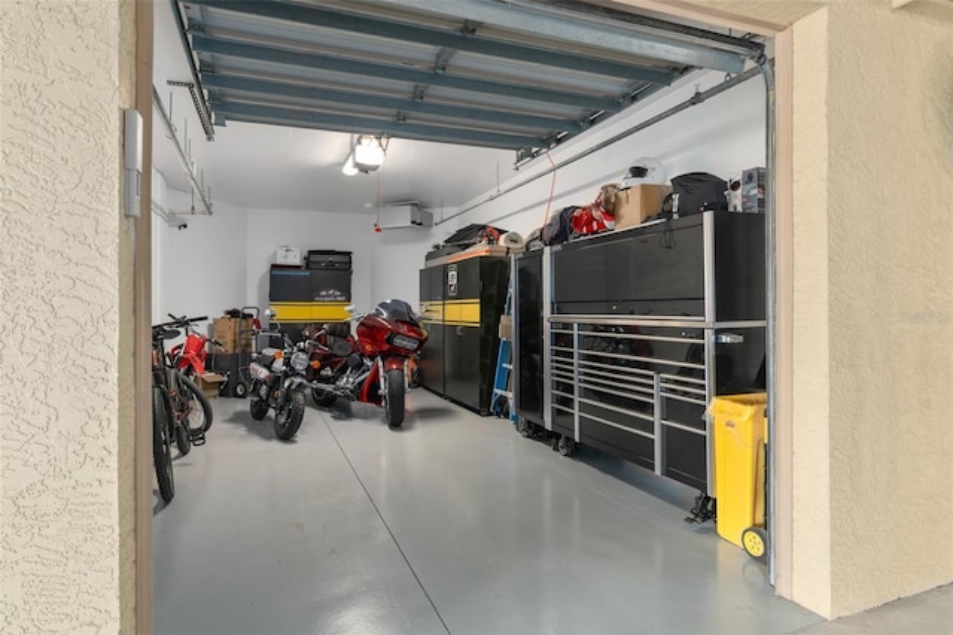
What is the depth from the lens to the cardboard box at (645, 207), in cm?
327.0
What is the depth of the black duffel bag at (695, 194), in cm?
292.2
